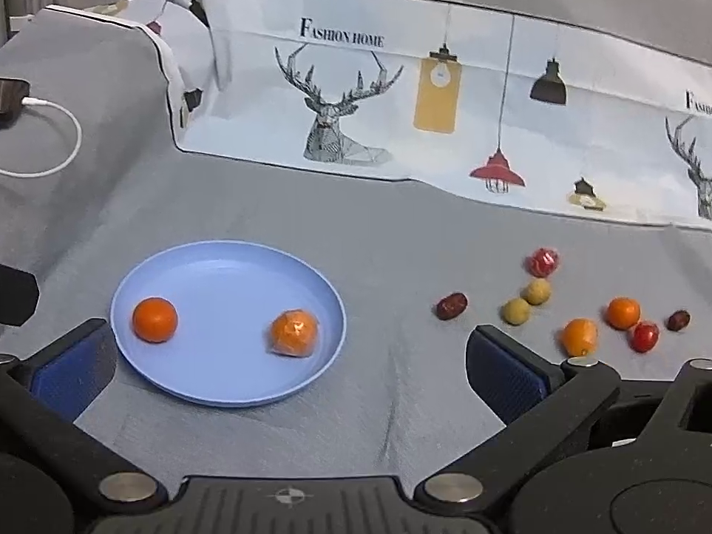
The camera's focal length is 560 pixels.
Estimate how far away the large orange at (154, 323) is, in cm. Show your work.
Actual size ≈ 3.8 cm
Opposite edges: (154, 297), (154, 342)
Size in pixels = 342 - 297 = 45 px
Distance = focal length * actual size / size in pixels = 560 * 3.8 / 45 = 47.3 cm
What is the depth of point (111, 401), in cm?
39.6
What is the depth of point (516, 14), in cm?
74.7
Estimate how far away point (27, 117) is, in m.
0.477
